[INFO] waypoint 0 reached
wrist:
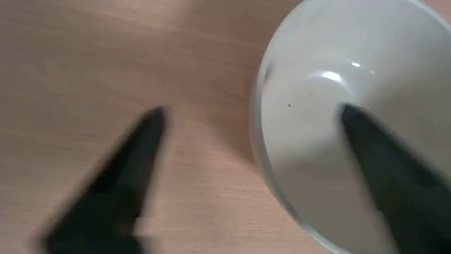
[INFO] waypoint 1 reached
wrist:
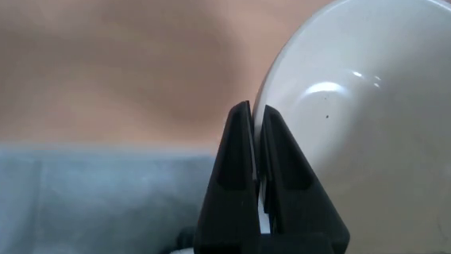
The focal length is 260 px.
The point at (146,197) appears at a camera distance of 37.5 inches.
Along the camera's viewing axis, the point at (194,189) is 40.2 inches out.
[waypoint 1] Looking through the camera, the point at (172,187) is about 39.1 inches away.
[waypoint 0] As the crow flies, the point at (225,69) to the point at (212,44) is 0.7 inches.
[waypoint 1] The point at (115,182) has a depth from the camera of 36.3 inches.
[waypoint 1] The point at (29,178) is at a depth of 29.1 inches.
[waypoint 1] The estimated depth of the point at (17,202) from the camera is 26.2 inches.
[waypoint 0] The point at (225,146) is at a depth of 6.5 inches.
